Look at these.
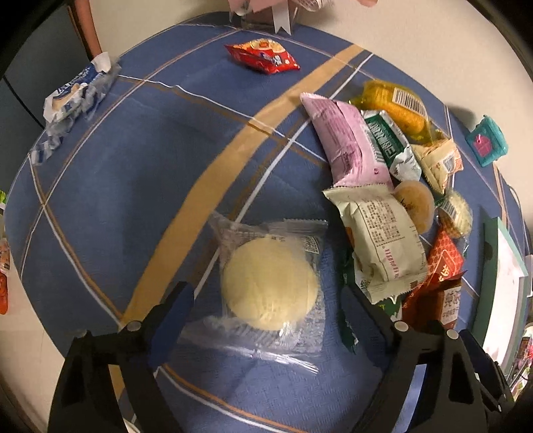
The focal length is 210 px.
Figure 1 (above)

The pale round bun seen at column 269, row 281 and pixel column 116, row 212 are 0.143 m apart.
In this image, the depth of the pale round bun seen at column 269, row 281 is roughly 0.103 m.
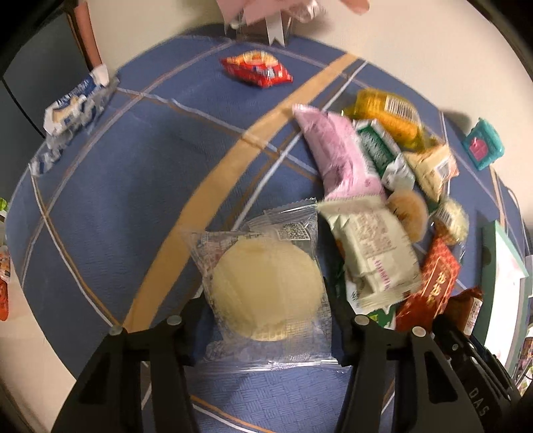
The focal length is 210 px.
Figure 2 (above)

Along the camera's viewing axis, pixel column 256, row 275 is 0.082 m out.
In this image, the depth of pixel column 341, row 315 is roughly 0.079 m.
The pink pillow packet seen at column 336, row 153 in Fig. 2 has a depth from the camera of 0.147 m.
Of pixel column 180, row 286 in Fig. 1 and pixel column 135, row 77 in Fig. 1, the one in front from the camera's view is pixel column 180, row 286 in Fig. 1.
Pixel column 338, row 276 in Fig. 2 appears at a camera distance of 0.139 m.
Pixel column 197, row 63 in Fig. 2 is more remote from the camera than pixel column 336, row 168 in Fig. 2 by 0.088 m.
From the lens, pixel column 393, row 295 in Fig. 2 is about 0.108 m away.
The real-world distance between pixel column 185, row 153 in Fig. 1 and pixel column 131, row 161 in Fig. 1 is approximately 0.057 m.
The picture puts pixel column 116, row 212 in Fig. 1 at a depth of 0.143 m.
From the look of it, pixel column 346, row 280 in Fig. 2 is 0.126 m from the camera.
